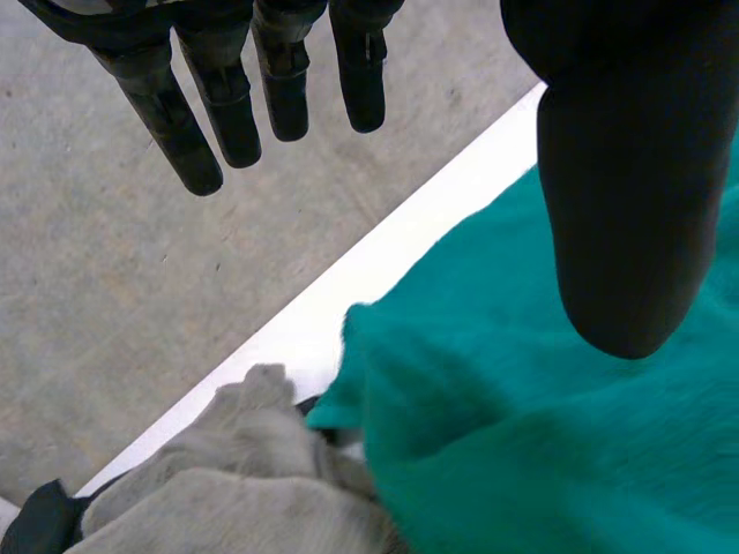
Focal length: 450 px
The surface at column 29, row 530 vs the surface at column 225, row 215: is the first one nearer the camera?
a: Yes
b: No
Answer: a
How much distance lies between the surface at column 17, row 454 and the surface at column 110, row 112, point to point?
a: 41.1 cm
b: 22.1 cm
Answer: a
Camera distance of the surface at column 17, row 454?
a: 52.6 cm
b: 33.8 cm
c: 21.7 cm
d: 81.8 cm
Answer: a
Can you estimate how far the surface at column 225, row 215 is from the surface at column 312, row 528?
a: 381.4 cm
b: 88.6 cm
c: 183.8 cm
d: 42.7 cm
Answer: d
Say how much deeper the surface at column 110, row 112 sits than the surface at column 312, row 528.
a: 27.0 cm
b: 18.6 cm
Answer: a
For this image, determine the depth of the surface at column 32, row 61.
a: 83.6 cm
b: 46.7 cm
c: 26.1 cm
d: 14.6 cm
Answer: b
